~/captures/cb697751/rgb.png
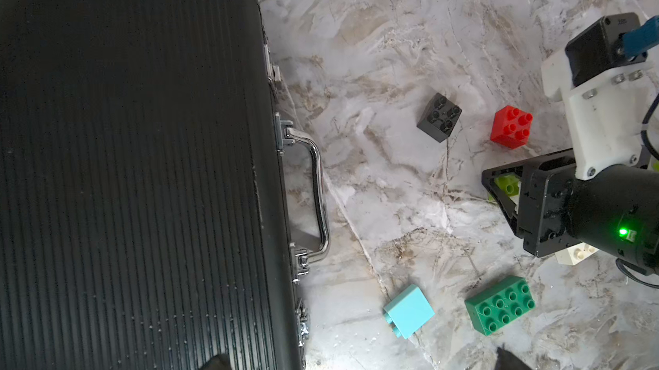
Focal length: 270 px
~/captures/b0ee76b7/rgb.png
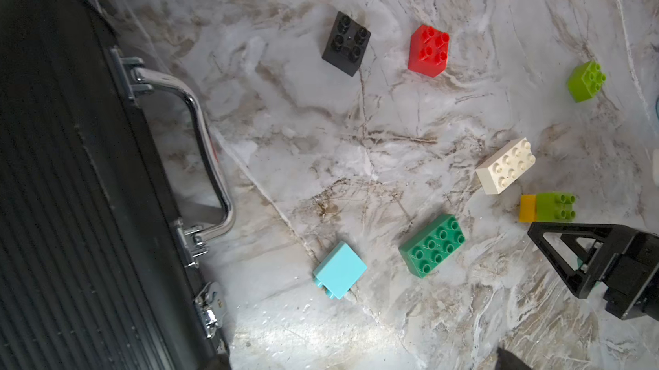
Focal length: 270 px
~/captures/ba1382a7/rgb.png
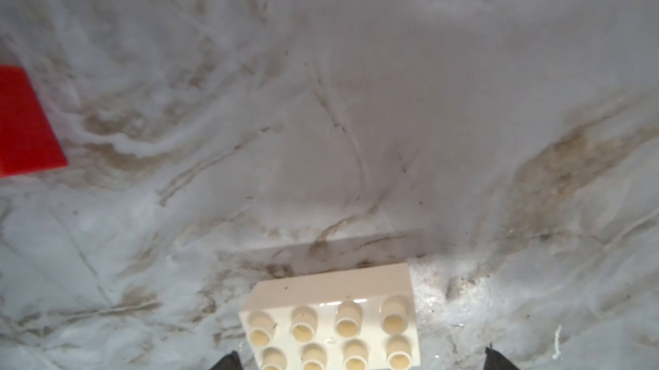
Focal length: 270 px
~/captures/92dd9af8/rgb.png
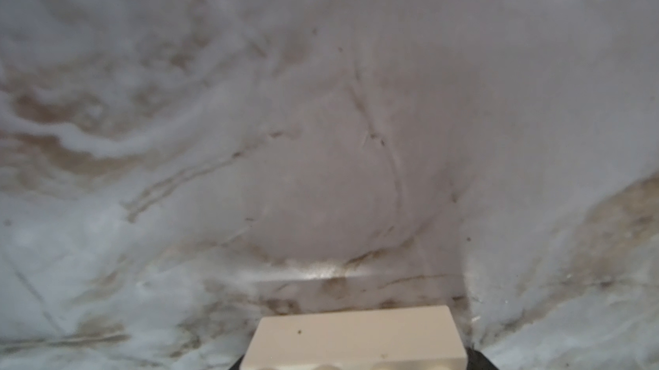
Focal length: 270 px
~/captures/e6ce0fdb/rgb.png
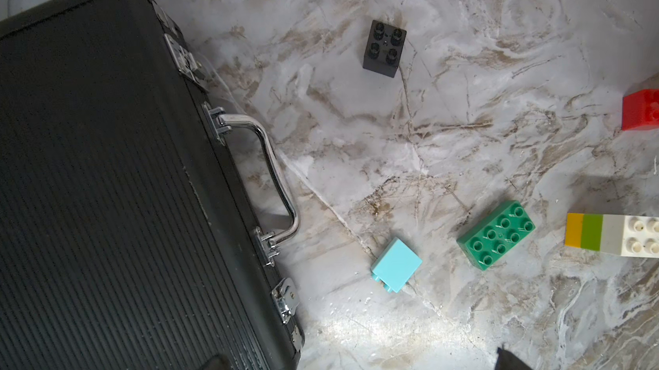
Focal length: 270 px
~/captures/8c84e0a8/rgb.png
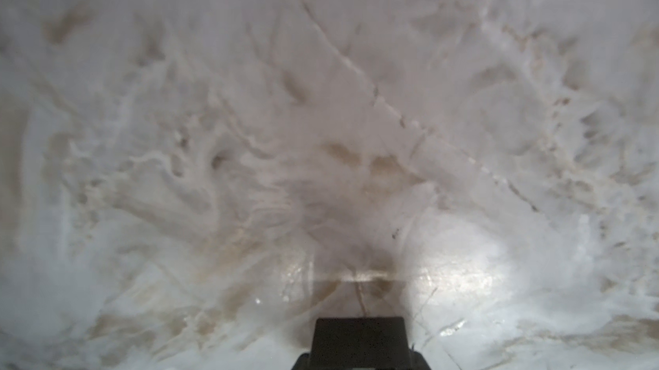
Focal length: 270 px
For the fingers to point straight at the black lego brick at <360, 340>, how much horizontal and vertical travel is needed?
Left 0.001 m / up 0.018 m
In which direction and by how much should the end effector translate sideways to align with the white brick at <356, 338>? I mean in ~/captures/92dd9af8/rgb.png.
Left 0.002 m
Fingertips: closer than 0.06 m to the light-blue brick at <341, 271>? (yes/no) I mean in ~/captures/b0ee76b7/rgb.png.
No
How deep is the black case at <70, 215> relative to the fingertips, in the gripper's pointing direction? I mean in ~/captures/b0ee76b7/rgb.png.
0.058 m
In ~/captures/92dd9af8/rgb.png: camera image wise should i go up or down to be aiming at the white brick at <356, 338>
Up
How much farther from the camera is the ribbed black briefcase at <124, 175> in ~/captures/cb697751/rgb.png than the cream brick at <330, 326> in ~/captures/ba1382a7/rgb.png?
0.079 m
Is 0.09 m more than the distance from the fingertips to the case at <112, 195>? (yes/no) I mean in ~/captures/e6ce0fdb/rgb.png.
No
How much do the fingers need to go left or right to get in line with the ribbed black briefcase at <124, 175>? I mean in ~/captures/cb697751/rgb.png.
Left 0.157 m
